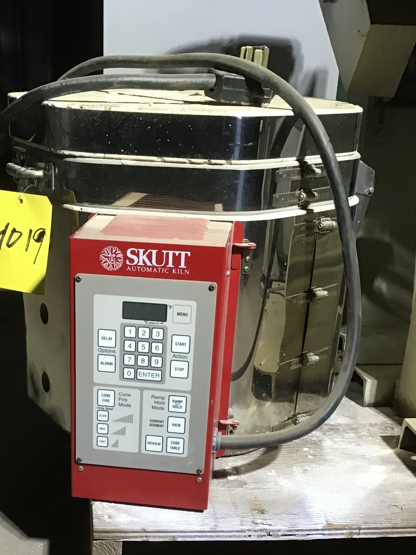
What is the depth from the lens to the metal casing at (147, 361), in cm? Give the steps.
Edge pixels: (157, 216), (134, 503)
True span across the line of sight ≈ 37.9 cm
Span in pixels = √((157 - 134)² + (503 - 216)²) = 288 px
Focal length ≈ 570 px
Distance = focal length · true span / span in pixels = 570 · 37.9 / 288 = 75.0 cm
